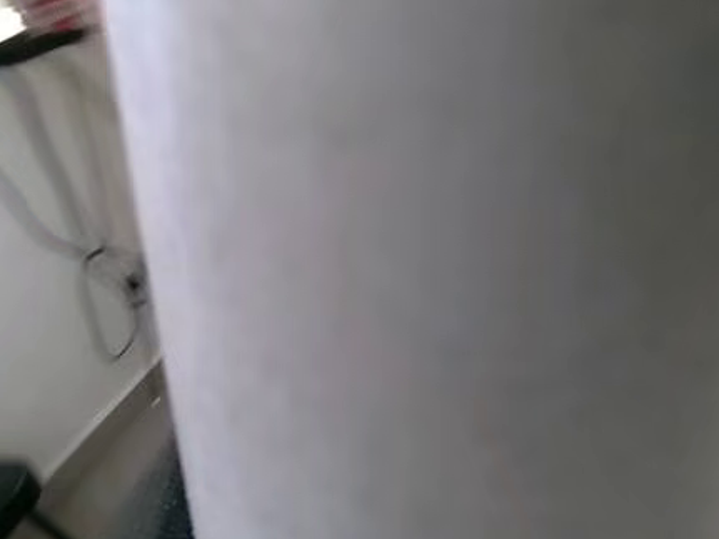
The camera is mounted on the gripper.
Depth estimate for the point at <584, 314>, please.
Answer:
Approx. 4.4 cm
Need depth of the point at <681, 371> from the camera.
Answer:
Approx. 4.6 cm
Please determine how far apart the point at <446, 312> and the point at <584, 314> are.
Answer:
Approx. 0.9 cm
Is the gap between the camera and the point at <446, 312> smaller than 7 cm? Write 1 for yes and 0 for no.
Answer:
1
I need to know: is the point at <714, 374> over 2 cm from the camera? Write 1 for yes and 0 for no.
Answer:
1
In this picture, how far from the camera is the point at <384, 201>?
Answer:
Approx. 4.3 cm
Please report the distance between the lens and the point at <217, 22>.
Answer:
Approx. 4.3 cm
